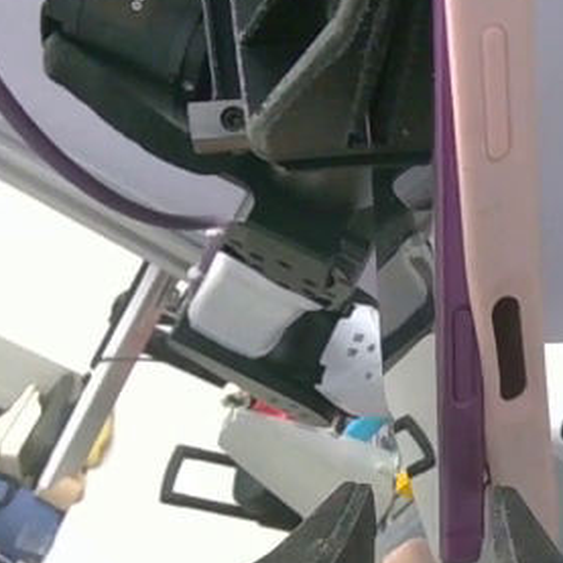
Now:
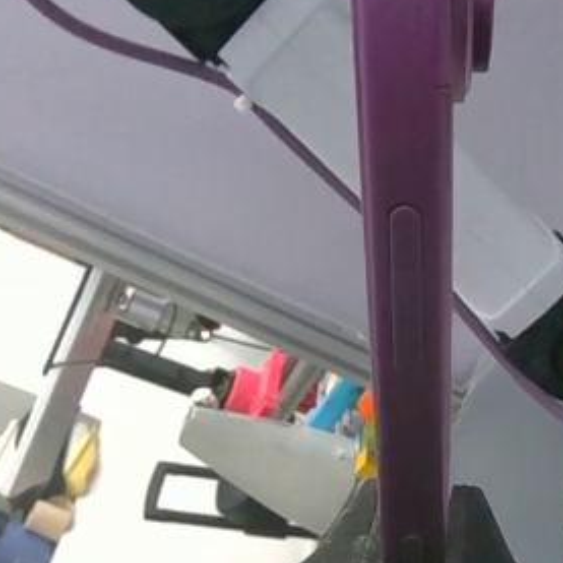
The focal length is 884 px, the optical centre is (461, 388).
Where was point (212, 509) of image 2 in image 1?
[228, 497]
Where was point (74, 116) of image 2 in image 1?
hidden
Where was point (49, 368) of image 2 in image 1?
[97, 362]
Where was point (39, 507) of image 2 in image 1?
[51, 475]
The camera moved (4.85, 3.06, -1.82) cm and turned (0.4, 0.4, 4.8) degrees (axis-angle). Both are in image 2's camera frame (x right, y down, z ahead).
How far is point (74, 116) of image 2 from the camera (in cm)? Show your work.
In image 1: hidden, so can't triangulate
Depth ≈ 68.8 cm
